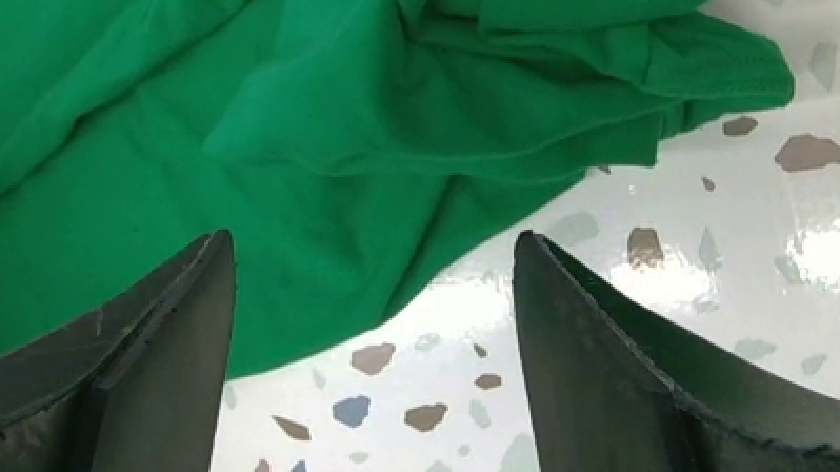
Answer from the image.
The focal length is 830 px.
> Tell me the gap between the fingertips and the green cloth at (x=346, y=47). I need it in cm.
Approximately 6.5 cm.
